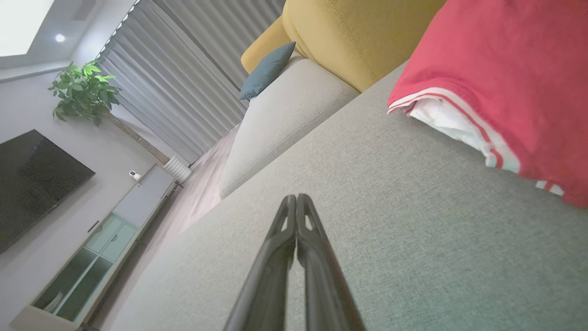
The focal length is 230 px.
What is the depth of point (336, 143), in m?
0.337
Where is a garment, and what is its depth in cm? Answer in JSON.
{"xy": [505, 69], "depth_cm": 14.7}
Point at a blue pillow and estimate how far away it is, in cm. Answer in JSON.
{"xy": [267, 71], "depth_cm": 162.1}
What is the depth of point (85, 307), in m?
1.710
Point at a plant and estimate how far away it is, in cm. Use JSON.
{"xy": [82, 90], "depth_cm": 256.4}
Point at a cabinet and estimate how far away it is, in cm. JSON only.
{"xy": [106, 239], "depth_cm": 204.1}
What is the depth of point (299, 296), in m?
0.209
